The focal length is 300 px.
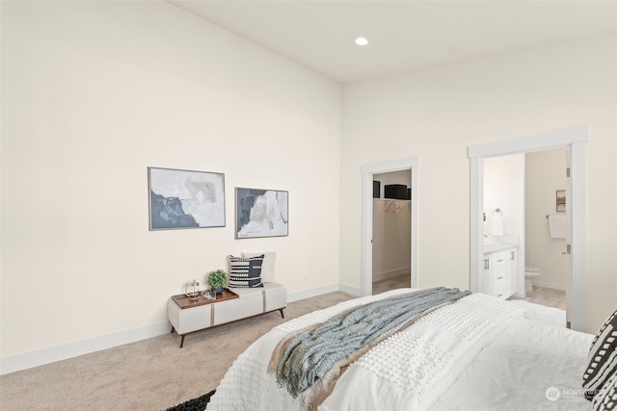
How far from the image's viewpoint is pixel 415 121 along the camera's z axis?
4273 millimetres

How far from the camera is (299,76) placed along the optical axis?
4605 mm

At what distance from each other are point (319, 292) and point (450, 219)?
7.35 ft

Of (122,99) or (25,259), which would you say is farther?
(122,99)

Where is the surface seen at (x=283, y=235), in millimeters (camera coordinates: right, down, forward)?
(-355, 432, 4371)

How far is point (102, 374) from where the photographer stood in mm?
2467

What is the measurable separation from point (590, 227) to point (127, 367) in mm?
4523

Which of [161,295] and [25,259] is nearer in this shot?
[25,259]

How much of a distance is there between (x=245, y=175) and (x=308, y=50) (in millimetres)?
1907

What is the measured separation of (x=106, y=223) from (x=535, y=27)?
4.74 meters

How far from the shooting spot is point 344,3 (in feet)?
10.0

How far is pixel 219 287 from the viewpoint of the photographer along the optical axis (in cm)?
338

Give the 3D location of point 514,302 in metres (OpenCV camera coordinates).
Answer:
(1.54, 0.73, 2.26)

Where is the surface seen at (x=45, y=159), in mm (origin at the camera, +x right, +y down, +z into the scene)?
(-2304, -406, 2652)

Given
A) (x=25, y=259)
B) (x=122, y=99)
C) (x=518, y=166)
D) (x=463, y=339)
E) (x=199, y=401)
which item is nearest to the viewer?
(x=463, y=339)

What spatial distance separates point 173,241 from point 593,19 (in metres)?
4.78

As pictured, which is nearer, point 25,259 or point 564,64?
point 25,259

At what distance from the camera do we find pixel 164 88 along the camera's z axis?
332cm

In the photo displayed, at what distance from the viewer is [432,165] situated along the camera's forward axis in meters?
4.10

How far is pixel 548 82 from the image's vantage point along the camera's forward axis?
327cm

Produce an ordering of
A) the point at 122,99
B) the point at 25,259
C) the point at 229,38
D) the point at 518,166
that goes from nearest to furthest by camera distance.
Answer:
the point at 25,259 → the point at 122,99 → the point at 229,38 → the point at 518,166

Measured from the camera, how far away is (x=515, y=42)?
11.1 ft

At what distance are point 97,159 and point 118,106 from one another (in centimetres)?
57
